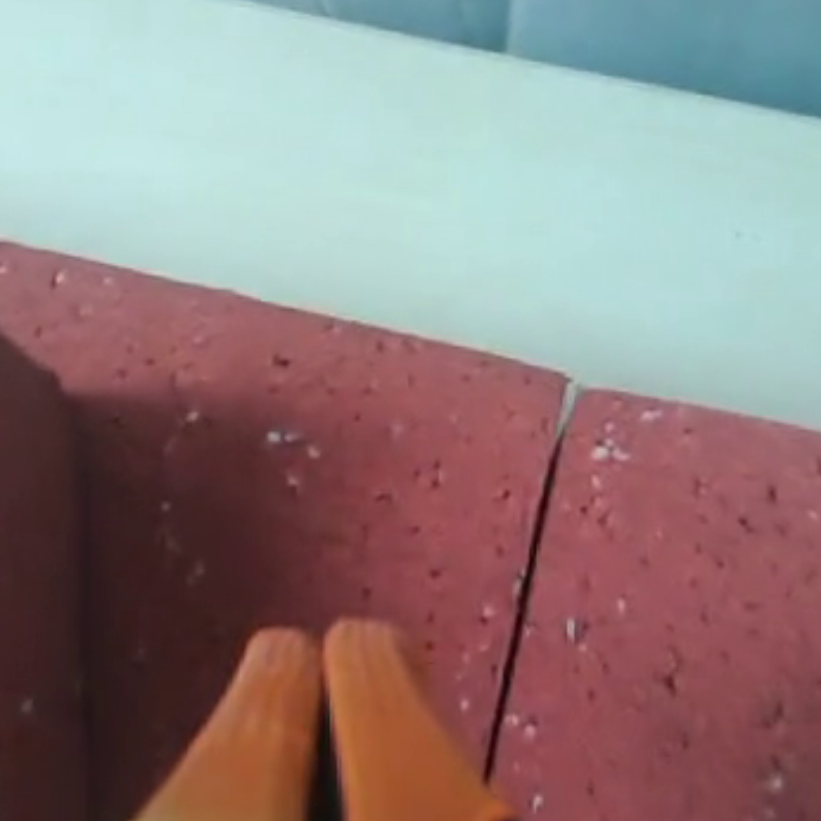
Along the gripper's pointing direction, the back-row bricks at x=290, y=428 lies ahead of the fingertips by 8.2 centimeters.
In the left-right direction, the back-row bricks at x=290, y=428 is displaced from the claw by 0.6 centimeters to the left.
